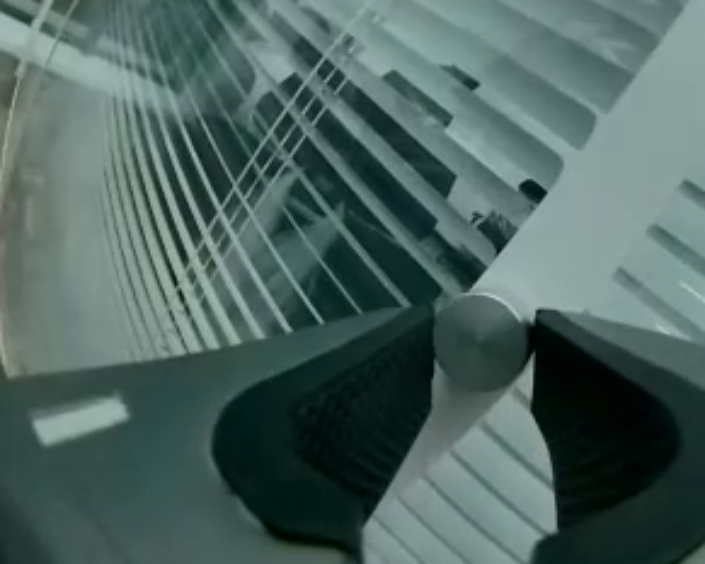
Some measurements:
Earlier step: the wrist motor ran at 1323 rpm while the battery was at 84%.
Operator: From the camera's point of view, which is nearer: point (x=233, y=10) or the small round grey knob at (x=485, y=344)?
Robot: small round grey knob at (x=485, y=344)
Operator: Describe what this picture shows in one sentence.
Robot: A close-up view past a pair of jaws shows a round disc on a pale bar, with pale slats and thin curved lines behind it and dark shapes showing through.
Operator: Which is farther away in this picture, point (x=628, y=110) or point (x=311, y=165)?
Robot: point (x=311, y=165)
Operator: Which of point (x=587, y=323) and point (x=427, y=88) is at the front, depth-wise?
Robot: point (x=587, y=323)
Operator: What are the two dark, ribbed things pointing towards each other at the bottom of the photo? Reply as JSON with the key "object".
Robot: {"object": "gripper fingers"}
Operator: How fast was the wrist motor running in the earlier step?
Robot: 1323 rpm
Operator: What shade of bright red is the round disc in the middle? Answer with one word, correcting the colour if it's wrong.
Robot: Grey
